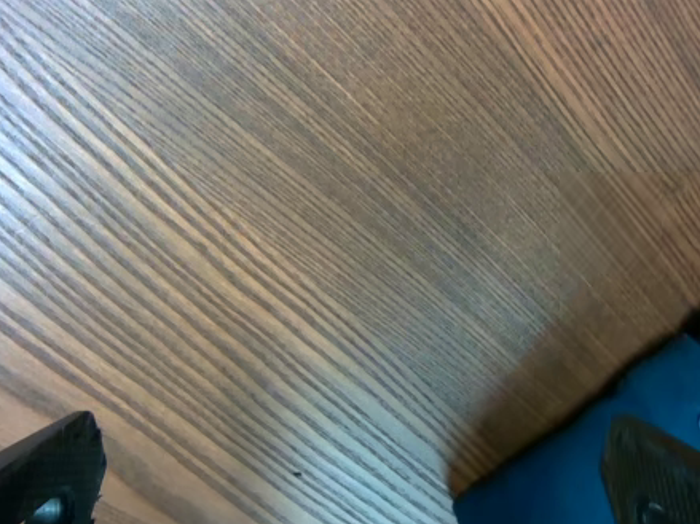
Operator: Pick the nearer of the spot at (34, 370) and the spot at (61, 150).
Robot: the spot at (61, 150)
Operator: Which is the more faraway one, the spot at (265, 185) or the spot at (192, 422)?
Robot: The spot at (192, 422) is farther.
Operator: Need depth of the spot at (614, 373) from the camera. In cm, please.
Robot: Its depth is about 26.0 cm.
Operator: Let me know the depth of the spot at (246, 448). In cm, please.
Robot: 24.6 cm.
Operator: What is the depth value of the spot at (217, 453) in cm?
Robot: Somewhere near 24.5 cm.
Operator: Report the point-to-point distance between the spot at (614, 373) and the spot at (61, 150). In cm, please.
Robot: approx 26.7 cm
